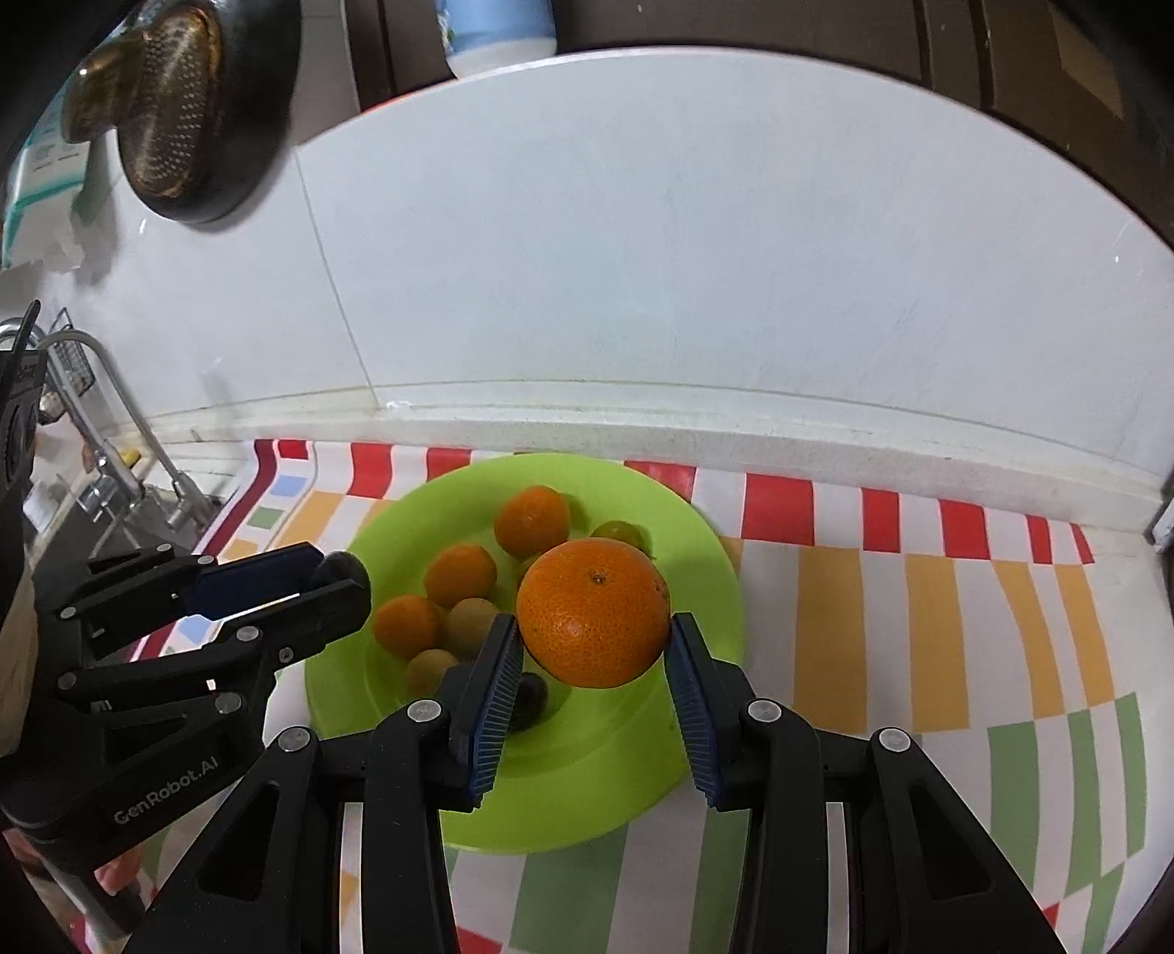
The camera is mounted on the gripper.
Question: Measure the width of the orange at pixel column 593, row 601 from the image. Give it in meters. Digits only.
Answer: 0.04

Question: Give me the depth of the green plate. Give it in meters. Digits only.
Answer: 0.16

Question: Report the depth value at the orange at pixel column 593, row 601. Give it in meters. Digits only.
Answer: 0.10

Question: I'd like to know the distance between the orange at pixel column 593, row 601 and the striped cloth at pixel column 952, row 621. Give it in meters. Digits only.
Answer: 0.22

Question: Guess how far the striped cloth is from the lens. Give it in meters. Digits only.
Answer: 0.19

